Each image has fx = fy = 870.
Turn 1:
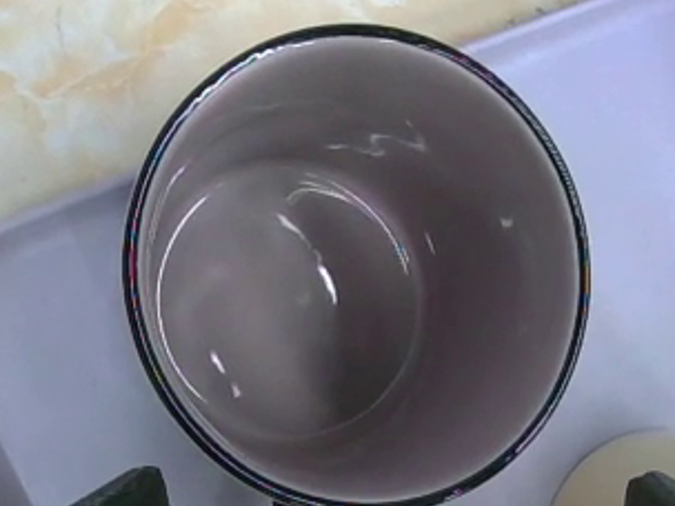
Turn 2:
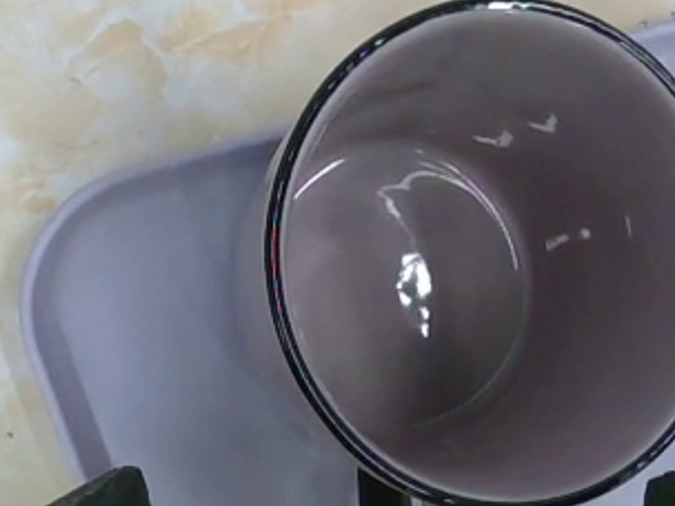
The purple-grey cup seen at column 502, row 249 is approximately 8 centimeters in width.
